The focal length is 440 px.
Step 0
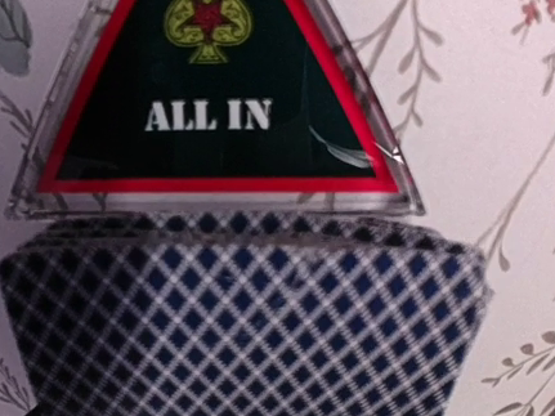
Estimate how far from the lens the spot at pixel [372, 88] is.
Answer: 6.7 cm.
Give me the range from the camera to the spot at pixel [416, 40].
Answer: 6.5 cm.
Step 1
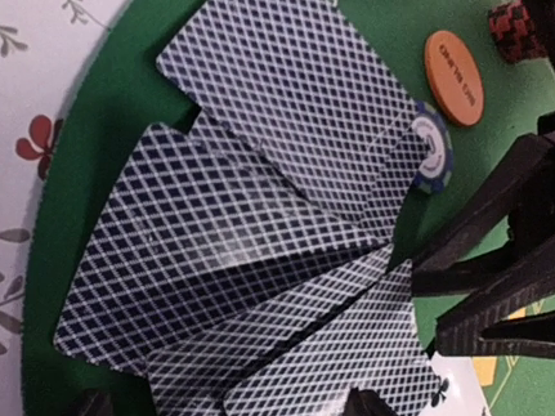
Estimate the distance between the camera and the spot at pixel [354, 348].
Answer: 13.8 cm.
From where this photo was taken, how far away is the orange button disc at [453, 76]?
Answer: 19.6 cm.
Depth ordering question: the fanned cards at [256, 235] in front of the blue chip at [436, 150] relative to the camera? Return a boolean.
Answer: True
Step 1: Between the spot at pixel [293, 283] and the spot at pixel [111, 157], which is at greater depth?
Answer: The spot at pixel [293, 283].
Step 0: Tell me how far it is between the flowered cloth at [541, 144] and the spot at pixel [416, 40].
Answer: 3.3 cm.
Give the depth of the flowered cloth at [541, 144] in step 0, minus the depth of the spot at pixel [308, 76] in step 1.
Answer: -6.4 cm.
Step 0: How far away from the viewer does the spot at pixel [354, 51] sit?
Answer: 6.5 cm.
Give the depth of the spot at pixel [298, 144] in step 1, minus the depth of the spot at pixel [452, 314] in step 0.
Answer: 8.0 cm.
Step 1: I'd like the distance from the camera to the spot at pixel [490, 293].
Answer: 12.8 cm.
